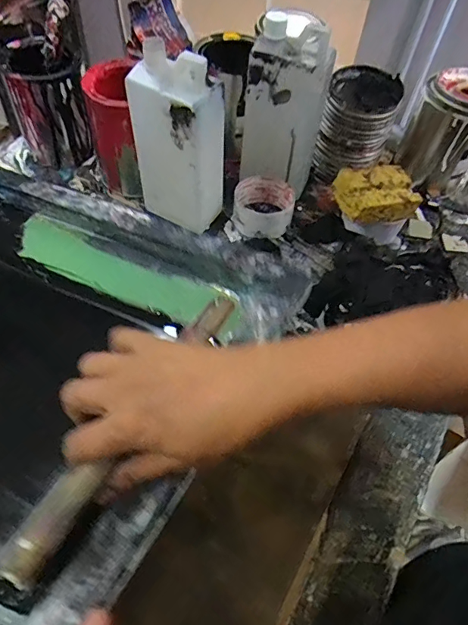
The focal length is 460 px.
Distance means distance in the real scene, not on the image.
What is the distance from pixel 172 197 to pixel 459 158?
420 mm

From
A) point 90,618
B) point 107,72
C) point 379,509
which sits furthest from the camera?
point 107,72

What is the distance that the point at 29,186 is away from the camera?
2.002ft

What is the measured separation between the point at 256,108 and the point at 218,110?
98 mm

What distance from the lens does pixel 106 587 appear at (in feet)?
0.992

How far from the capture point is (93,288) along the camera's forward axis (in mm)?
520

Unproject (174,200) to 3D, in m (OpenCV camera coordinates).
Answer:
(-0.077, -0.144, 0.596)

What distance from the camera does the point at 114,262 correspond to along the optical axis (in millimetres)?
545

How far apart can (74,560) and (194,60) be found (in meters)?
0.450

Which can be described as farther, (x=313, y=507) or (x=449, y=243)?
(x=449, y=243)

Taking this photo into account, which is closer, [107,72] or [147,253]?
[147,253]

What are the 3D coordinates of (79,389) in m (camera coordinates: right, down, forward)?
(-0.105, 0.053, 0.317)

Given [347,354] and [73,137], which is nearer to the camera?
[347,354]

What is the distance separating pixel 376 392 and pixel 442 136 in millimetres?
493

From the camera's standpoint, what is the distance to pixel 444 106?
2.034 feet

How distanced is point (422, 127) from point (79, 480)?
632 millimetres

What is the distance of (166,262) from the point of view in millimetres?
530

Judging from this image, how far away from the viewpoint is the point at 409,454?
493 mm

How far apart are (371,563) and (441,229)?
47.4 cm

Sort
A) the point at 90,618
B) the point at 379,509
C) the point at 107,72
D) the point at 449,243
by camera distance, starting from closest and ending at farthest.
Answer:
the point at 90,618, the point at 379,509, the point at 107,72, the point at 449,243

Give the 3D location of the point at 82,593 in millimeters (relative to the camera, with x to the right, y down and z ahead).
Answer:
(-98, 181, 298)

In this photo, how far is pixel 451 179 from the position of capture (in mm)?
703

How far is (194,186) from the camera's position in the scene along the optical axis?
22.14 inches
